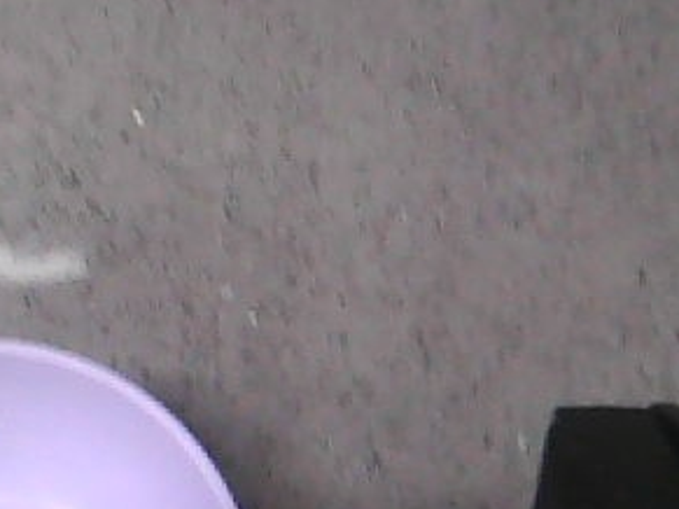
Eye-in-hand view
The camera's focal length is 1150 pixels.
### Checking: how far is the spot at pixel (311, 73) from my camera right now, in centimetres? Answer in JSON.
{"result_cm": 38.8}

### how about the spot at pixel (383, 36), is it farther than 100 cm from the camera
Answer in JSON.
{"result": false}

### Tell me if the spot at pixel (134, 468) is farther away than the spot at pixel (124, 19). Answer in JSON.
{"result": false}

